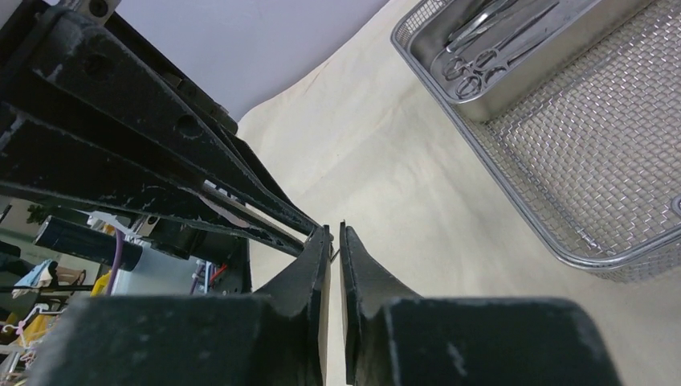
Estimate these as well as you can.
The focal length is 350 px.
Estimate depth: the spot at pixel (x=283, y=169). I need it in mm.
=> Approximately 584 millimeters.
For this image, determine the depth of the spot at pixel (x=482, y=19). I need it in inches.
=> Approximately 15.7 inches.
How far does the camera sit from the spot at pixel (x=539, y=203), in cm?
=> Approximately 27.8 centimeters.
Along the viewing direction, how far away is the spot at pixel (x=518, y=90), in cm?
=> Approximately 32.0 centimeters.
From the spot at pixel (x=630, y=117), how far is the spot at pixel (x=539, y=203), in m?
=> Approximately 0.090 meters.
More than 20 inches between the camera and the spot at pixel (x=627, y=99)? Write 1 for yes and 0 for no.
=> 0
